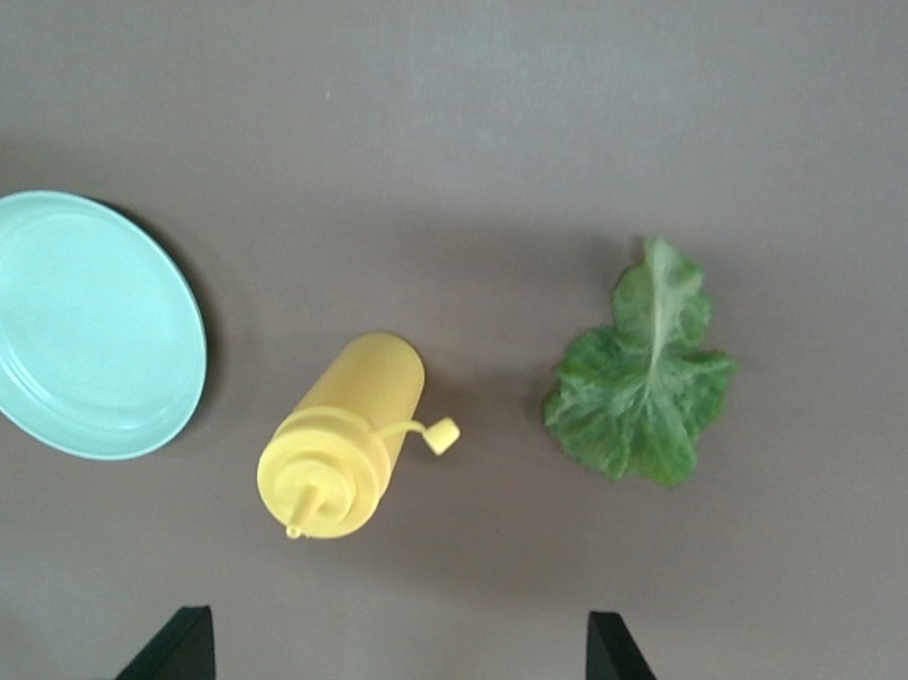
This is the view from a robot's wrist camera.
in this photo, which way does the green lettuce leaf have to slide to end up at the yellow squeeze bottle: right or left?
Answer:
Left
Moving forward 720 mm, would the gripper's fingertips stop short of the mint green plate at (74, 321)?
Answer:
No
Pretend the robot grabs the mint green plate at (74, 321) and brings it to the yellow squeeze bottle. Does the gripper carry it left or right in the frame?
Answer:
Right
